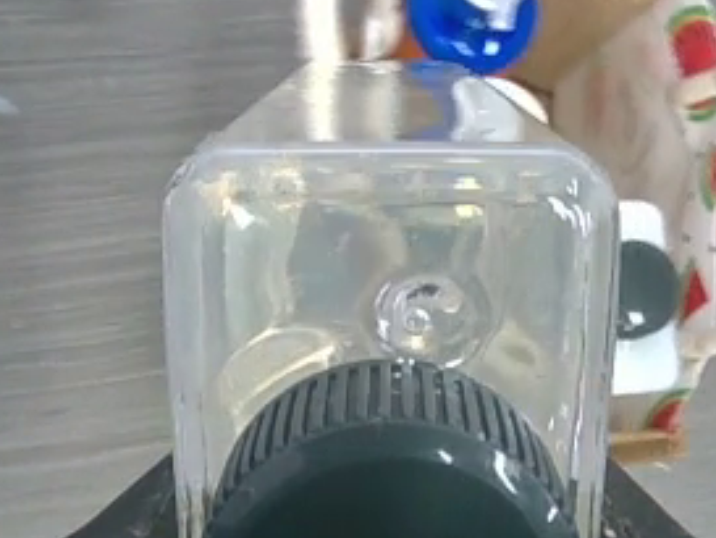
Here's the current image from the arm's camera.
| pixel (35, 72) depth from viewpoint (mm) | 532 |
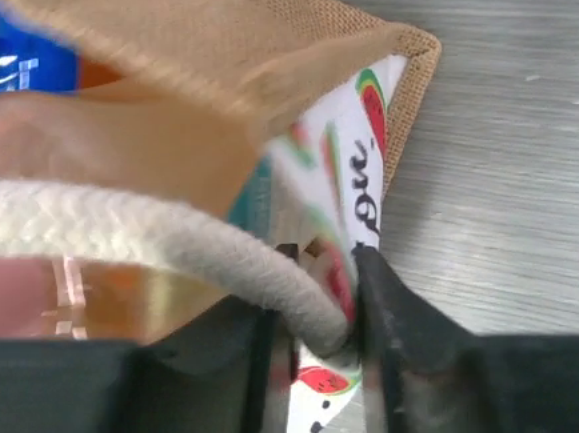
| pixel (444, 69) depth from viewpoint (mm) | 217 |
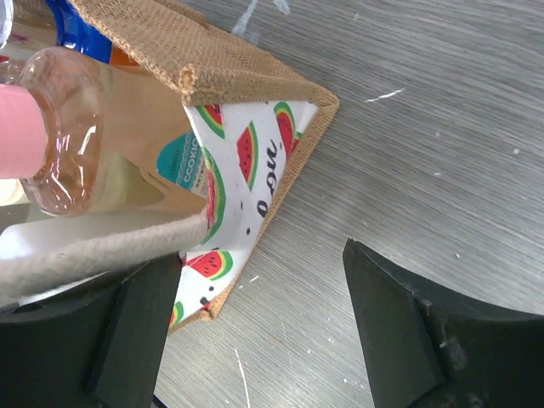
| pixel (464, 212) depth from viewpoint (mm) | 208 |
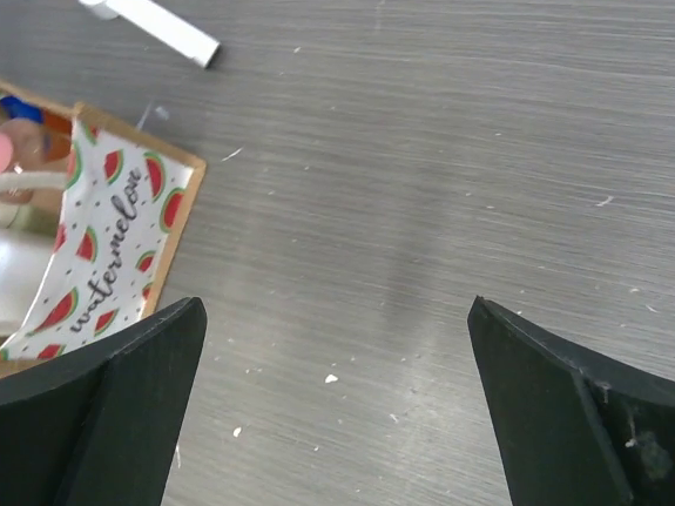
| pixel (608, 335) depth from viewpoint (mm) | 352 |
